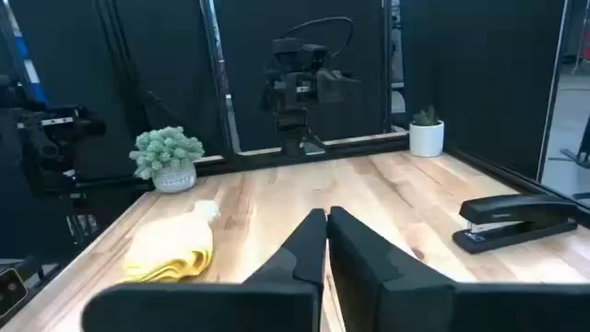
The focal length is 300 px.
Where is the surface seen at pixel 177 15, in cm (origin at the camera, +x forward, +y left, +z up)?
(70.4, 28.2, 36.3)

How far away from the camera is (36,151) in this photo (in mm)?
721

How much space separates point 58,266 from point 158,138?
29.1 cm

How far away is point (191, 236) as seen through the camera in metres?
0.416

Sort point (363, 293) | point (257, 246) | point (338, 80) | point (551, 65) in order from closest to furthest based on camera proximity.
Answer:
point (363, 293) → point (257, 246) → point (338, 80) → point (551, 65)

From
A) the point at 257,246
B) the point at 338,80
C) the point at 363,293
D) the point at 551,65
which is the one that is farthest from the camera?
the point at 551,65

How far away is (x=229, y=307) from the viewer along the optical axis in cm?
3.5

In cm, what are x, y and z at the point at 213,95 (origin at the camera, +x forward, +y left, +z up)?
(77.4, 21.5, 18.8)

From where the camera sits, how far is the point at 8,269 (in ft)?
1.177

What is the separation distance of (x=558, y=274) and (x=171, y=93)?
78.3 cm

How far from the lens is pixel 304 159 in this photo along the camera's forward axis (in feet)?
2.513

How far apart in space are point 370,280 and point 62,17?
2.888ft

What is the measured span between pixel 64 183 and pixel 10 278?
488 millimetres

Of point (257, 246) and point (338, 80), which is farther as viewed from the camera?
point (338, 80)

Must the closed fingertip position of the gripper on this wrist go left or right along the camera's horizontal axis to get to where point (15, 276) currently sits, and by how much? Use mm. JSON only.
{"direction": "left", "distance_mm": 358}

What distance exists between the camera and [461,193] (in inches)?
20.09

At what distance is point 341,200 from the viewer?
54.4cm

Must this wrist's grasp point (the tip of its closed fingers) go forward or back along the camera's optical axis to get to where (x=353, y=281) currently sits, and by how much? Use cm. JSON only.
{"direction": "back", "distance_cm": 3.5}

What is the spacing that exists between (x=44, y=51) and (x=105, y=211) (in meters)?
0.408

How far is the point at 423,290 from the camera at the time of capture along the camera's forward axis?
0.140ft

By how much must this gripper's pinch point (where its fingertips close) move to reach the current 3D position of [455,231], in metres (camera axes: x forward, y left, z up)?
(0.300, -0.210, -0.070)

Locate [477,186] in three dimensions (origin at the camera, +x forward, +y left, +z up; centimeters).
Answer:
(52.9, -32.3, -3.4)

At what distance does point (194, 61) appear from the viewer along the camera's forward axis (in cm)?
74.0

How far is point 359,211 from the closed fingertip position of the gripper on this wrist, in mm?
401

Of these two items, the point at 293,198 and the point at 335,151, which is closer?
the point at 293,198

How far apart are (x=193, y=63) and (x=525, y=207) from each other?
2.383 ft

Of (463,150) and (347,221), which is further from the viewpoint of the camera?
(463,150)
